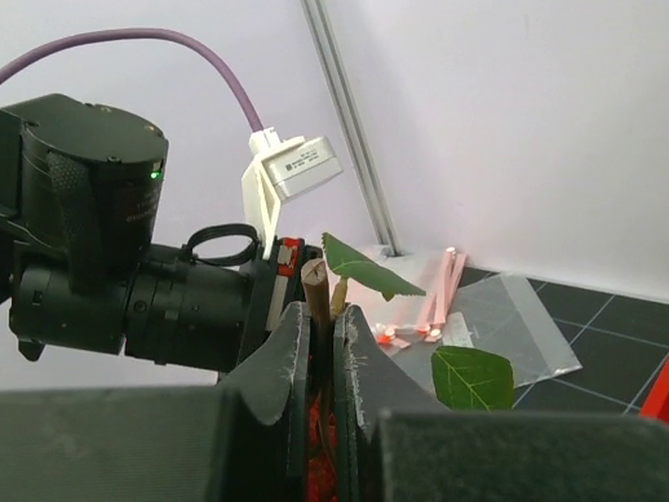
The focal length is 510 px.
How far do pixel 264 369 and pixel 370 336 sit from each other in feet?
0.102

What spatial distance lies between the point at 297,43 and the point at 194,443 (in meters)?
0.951

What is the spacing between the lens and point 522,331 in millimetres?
700

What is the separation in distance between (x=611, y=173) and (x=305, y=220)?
1.726 ft

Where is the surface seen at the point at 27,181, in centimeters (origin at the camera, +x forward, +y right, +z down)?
(21.0, -12.8, -2.9)

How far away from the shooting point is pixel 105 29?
28.04 inches

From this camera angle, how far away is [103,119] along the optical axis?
22.1 cm

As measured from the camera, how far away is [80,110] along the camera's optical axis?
0.220m

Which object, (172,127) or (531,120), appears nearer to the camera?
(531,120)

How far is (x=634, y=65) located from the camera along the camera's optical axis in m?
0.569

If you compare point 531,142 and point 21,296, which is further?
point 531,142

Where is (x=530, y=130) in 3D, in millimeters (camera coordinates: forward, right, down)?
(711, 275, -168)

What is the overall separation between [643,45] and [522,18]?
0.497ft

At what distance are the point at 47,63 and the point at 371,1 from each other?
1.603 feet

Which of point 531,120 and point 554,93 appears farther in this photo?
point 531,120

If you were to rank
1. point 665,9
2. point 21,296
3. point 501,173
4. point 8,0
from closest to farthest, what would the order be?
1. point 21,296
2. point 665,9
3. point 8,0
4. point 501,173

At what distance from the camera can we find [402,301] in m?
0.844

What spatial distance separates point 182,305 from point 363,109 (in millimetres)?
776

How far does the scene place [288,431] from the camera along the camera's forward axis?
0.071 meters

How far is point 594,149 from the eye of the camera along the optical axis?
65.2 cm

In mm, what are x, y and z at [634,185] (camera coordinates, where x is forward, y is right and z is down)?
(634, 378, -83)

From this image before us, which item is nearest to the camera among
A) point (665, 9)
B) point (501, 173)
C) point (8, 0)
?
point (665, 9)

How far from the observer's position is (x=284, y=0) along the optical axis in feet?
2.875
